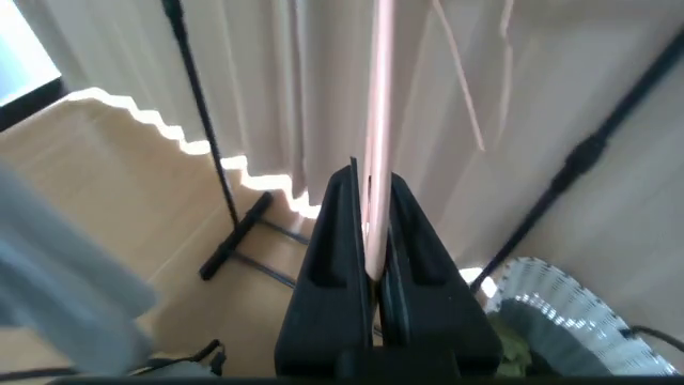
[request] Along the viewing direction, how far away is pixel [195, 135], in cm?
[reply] 138.8 centimetres.
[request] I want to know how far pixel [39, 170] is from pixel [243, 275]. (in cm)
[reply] 105.7 centimetres.
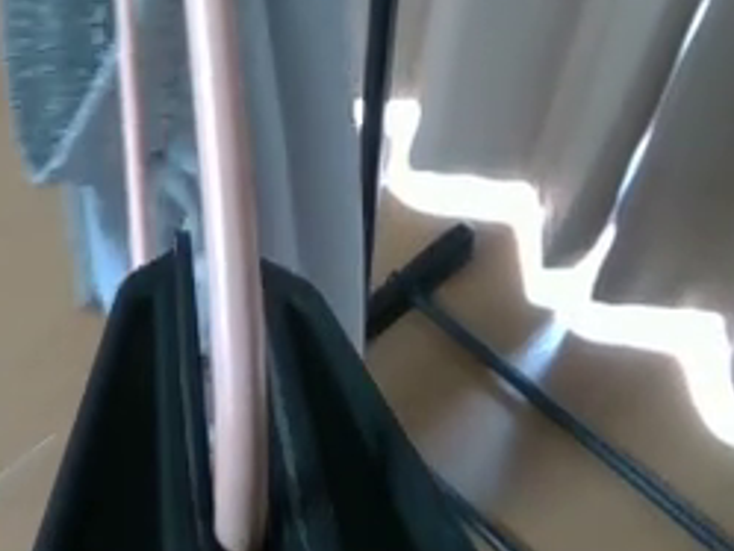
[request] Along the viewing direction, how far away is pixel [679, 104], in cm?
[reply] 96.7 centimetres.
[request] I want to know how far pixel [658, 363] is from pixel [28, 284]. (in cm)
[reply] 82.1 centimetres.
